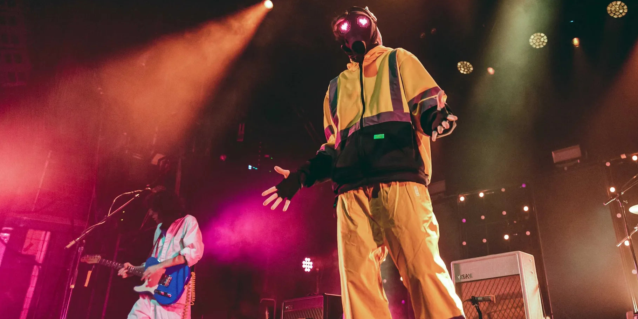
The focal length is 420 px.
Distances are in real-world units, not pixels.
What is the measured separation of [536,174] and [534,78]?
5.47 ft

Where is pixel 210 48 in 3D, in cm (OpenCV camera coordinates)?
(-162, -166, 629)

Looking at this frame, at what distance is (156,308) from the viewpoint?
13.8 feet

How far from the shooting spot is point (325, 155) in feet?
7.10

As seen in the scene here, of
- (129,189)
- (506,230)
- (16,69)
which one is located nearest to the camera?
(16,69)

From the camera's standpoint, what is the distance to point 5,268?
5.00m

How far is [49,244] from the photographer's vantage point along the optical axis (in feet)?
18.0

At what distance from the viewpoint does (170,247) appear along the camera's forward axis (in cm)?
460

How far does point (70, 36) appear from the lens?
212 inches

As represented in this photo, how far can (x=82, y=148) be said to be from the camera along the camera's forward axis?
19.1ft

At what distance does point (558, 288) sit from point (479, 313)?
3.15 meters

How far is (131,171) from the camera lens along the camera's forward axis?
6158 millimetres

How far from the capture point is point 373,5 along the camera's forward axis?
583 centimetres

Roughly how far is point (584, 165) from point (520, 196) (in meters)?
1.09

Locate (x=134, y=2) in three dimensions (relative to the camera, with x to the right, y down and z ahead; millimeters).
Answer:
(-2413, -2050, 5490)

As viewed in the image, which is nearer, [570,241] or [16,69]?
[16,69]

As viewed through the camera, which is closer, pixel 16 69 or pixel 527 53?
pixel 16 69

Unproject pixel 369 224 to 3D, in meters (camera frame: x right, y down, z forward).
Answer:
(0.22, 0.28, 1.82)

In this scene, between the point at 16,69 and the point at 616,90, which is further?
the point at 616,90

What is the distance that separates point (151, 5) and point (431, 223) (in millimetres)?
5240

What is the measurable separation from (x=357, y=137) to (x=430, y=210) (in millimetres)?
463

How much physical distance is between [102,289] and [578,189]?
713cm

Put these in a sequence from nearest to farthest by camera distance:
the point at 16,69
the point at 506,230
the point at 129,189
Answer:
the point at 16,69 < the point at 129,189 < the point at 506,230
